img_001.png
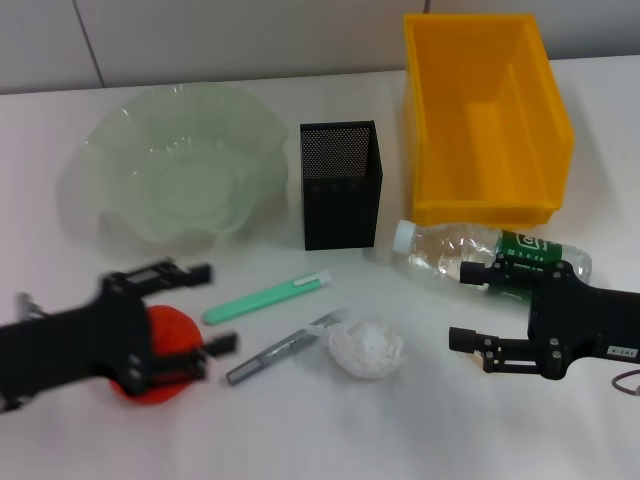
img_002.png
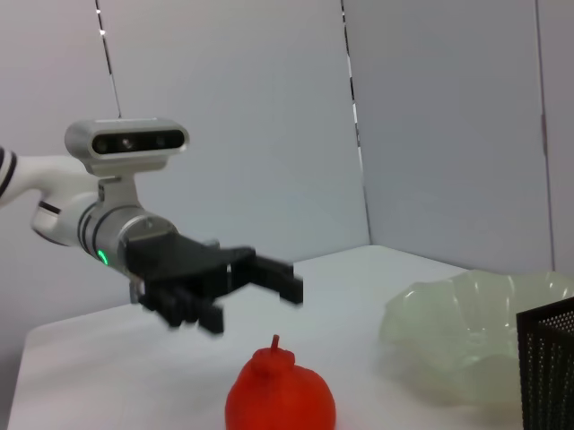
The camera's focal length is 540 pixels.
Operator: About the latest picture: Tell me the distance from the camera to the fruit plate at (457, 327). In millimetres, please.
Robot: Somewhere near 557 millimetres.
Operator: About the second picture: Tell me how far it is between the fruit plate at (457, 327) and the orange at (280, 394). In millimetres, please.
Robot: The distance is about 245 millimetres.
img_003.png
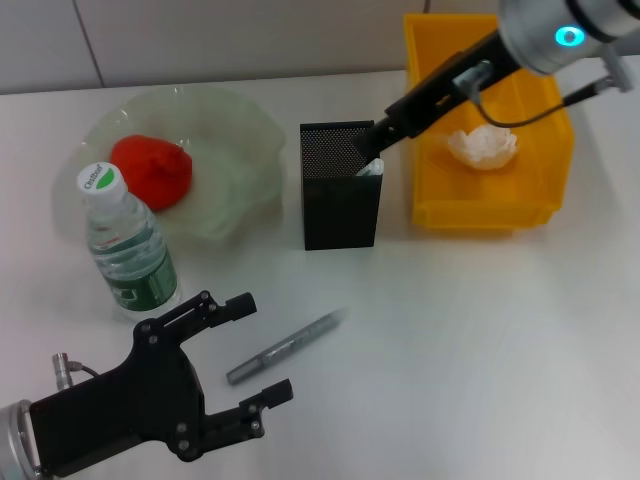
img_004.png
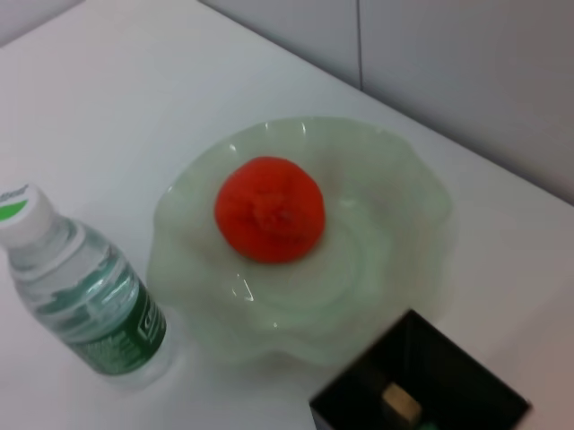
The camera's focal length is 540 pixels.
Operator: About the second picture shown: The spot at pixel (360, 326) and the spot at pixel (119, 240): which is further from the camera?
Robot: Farther: the spot at pixel (360, 326)
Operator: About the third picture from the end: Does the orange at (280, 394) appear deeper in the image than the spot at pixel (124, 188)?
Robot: no
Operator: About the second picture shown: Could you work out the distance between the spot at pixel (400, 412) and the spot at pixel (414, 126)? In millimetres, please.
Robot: Just about 508 millimetres.
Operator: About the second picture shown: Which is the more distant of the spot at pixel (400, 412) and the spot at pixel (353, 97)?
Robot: the spot at pixel (353, 97)
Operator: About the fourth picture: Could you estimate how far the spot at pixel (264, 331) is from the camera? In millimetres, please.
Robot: Maybe 397 millimetres.
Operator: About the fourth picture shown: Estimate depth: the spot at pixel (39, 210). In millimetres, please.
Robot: Looks like 262 millimetres.
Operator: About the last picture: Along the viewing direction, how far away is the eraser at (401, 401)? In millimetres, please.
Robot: Depth: 325 millimetres.
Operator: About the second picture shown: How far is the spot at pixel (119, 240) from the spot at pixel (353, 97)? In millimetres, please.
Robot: approx 636 millimetres
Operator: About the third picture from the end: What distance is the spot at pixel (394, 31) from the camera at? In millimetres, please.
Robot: That's 842 millimetres.
